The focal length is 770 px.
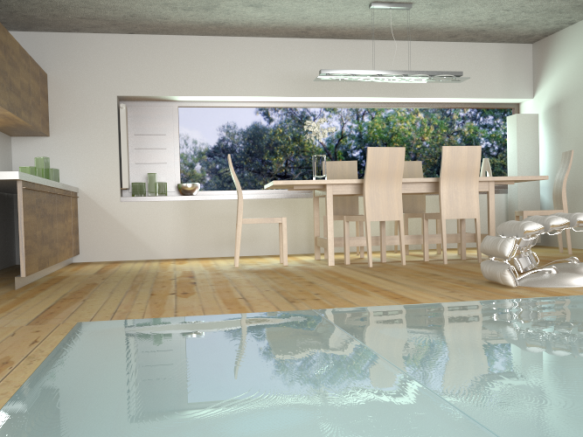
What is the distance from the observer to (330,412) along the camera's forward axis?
186cm

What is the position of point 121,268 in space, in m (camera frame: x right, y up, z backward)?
(-1.56, -0.47, -7.28)

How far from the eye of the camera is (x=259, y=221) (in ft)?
23.1

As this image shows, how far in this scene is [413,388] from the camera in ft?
6.82

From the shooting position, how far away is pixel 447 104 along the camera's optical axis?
9524mm

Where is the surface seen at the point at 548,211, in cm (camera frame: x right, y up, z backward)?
(249, 7, -736)

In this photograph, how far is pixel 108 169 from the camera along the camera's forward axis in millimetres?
8543

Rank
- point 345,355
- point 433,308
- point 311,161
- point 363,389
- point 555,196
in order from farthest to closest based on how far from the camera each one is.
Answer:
point 311,161 > point 555,196 > point 433,308 > point 345,355 > point 363,389

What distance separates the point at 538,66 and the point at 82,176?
539cm

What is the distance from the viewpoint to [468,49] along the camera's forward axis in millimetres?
9141

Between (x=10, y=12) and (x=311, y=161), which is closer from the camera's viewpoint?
(x=10, y=12)

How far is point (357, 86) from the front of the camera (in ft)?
29.4

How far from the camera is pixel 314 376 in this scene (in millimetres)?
2286

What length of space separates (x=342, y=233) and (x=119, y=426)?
7.18 m

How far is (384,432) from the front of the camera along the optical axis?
168 cm

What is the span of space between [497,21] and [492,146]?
196 cm

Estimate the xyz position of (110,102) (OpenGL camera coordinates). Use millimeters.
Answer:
(-1939, 1246, -8547)

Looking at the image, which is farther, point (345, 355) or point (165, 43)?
point (165, 43)

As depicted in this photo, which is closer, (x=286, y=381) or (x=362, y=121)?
(x=286, y=381)

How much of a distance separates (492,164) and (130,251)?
14.9 ft

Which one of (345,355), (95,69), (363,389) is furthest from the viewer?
(95,69)

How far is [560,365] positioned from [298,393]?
0.83 metres

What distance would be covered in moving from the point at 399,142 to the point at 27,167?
4359 millimetres
